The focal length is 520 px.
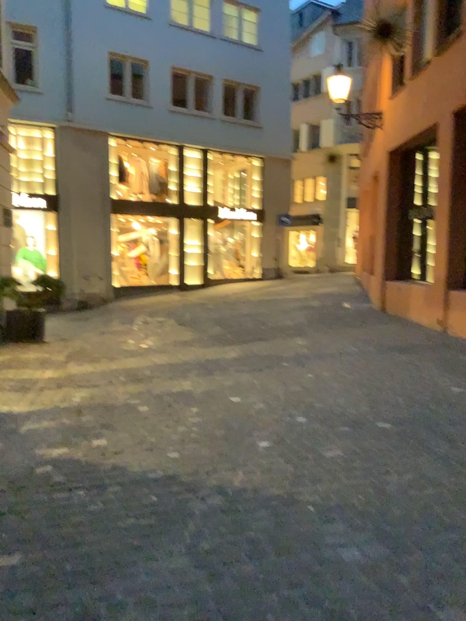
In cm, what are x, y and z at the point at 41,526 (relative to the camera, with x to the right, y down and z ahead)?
(-90, 105, 244)

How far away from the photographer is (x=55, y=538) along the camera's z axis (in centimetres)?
233

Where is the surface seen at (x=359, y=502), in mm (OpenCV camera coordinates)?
(625, 975, 2535)

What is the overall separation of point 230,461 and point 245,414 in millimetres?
922

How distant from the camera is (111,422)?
12.9 ft

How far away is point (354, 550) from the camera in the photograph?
213 cm

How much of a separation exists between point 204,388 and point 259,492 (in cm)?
225

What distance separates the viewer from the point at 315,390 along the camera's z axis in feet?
15.2

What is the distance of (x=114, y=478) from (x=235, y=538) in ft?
3.15

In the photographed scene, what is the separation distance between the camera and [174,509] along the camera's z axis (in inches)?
100

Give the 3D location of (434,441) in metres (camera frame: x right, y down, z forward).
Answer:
(1.28, 0.88, 3.28)

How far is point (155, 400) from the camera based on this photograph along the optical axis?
4.53 meters

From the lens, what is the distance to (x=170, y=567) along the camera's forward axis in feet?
6.83

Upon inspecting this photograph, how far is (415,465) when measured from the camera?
9.59 ft

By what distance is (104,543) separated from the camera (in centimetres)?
228

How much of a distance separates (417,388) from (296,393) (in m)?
1.05

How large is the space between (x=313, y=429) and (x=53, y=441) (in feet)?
5.91
